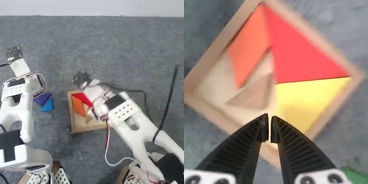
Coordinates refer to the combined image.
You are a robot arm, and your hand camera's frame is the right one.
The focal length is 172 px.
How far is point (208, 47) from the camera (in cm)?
15.3
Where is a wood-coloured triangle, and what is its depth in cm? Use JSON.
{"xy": [254, 94], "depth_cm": 15.7}
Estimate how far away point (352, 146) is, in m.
0.177
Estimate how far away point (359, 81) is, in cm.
16.0
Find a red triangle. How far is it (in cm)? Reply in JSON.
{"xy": [302, 54], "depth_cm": 15.1}
